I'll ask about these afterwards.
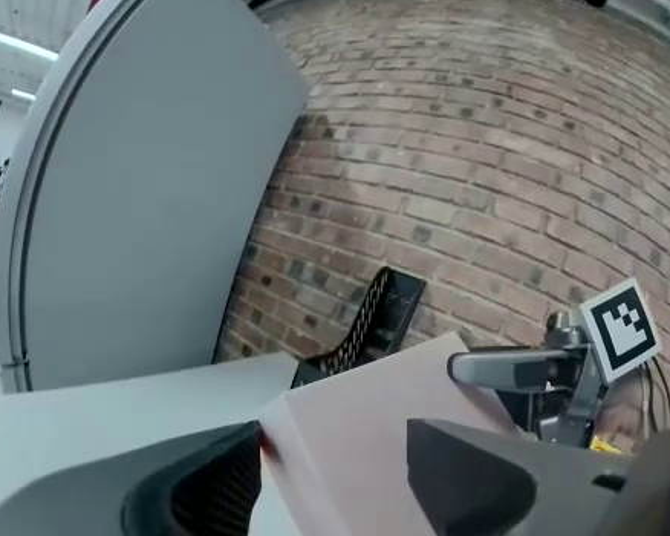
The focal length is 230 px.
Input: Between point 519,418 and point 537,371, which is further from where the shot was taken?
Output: Point 519,418
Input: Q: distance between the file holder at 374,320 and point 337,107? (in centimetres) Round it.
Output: 64 cm
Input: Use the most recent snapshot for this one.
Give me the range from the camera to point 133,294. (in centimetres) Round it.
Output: 39 cm
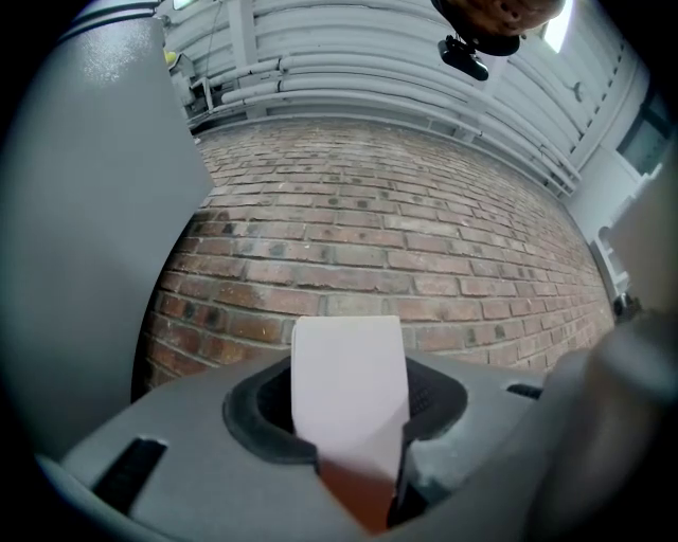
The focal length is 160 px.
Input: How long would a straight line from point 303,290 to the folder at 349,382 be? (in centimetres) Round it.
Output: 24 cm
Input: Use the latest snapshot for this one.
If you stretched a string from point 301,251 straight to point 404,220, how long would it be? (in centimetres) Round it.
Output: 28 cm
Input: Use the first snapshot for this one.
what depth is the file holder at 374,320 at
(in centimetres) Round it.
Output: 51 cm
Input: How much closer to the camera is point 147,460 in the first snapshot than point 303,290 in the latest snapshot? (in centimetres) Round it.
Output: 28 cm
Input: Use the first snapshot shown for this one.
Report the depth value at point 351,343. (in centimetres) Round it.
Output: 43 cm
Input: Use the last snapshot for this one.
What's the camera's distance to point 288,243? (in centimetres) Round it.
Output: 36 cm
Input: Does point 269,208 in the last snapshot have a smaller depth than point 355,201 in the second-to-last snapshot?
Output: Yes
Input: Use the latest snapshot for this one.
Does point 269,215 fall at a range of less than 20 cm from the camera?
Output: No
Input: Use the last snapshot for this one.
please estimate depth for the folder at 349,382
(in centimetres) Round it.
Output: 8 cm
